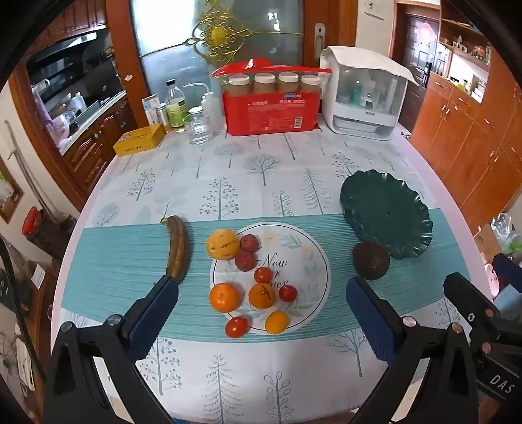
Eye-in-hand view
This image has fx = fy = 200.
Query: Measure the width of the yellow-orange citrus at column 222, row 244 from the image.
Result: ~5.4 cm
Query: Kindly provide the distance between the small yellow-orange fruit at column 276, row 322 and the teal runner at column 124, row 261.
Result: ~31.8 cm
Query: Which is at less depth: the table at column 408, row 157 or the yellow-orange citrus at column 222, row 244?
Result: the yellow-orange citrus
